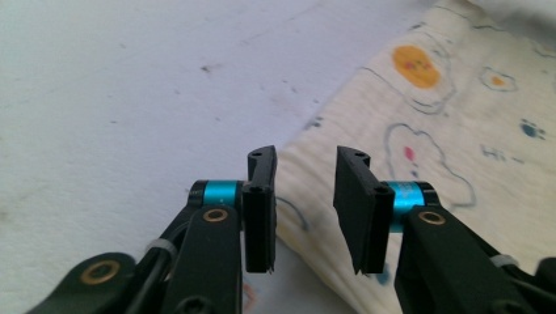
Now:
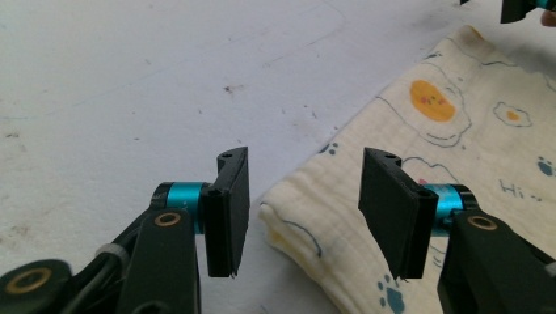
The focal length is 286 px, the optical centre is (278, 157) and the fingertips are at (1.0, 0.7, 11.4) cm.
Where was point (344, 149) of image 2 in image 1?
[329, 120]
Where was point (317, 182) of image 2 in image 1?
[304, 152]
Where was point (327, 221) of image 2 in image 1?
[314, 194]
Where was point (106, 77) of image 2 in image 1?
[81, 63]
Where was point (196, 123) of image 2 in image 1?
[173, 104]
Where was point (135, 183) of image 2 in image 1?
[113, 165]
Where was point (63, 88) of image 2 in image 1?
[37, 75]
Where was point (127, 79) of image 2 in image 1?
[102, 63]
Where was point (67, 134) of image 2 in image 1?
[42, 120]
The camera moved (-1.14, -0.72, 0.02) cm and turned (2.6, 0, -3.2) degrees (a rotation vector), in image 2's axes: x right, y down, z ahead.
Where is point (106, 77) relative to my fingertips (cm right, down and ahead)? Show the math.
In image 1: (81, 63)
Lens distortion: small, but the parallax is too slight for a reliable depth
Estimated depth ≈ 17.4 cm
Right of the camera = (x − centre x) × depth / focal length = (106 − 278) × 17.4 / 286 = -10.5 cm
Down from the camera = (y − centre y) × depth / focal length = (77 − 157) × 17.4 / 286 = -4.9 cm
Offset = (right, down, depth) − fingertips = (-10.5, -4.9, 17.4) − (1.0, 0.7, 11.4) = (-11.5, -5.6, 6.0) cm
Is that point where the fingertips would close? no
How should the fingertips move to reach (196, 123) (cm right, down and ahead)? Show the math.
In image 1: (173, 104)
Lens distortion: small
With the camera's turn undone = (173, 104) rotated by (-2.6, 0, 3.2) degrees = (177, 112)
Shift in x = 177 − 196 = -19 px
Pixels from centre = 177 − 278 = -101 px
Depth = (focal length × move right − pixels from centre × move ahead) / shift = (286 × (-1.14) − (-101) × 0.02) / (-19) = (-326.04 − (-2.02)) / (-19) = -324.02 / (-19) = 17.1 cm
Right of the camera = (x − centre x) × depth / focal length = (196 − 278) × 17.1 / 286 = -4.9 cm
Down from the camera = (y − centre y) × depth / focal length = (123 − 157) × 17.1 / 286 = -2.0 cm
Offset = (right, down, depth) − fingertips = (-4.9, -2.0, 17.1) − (1.0, 0.7, 11.4) = (-5.9, -2.7, 5.7) cm
Is that point where the fingertips would close? no
